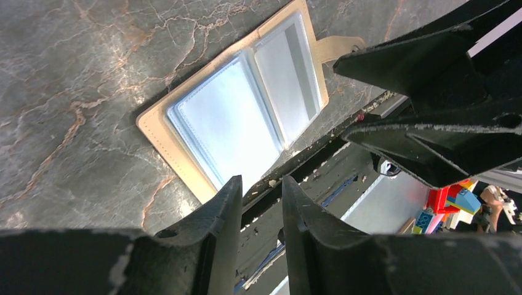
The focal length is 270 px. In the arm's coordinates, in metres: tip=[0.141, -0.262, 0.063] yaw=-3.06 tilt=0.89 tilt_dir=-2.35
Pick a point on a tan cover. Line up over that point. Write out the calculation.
Tan cover: pixel (332, 46)
Spot straight below the gripper: (211, 156)
Offset right in the picture ≈ 0.143 m
Offset up in the picture ≈ 0.073 m
Picture right, in the arm's axes = (cos(yaw), sin(yaw)) = (cos(-3.06), sin(-3.06)) = (-0.997, -0.082)
Picture up, in the arm's axes = (-sin(yaw), cos(yaw)) = (0.082, -0.997)
Move = offset right × picture right + offset up × picture up = 0.143 × (-0.997, -0.082) + 0.073 × (0.082, -0.997) = (-0.137, -0.085) m
Target = tip + move = (0.141, -0.262) + (-0.137, -0.085) = (0.004, -0.347) m
Length of the move = √((-0.137)² + (-0.085)²) = 0.161 m
Lined up already (within 0.02 m)? 0.161 ≥ 0.02, so no
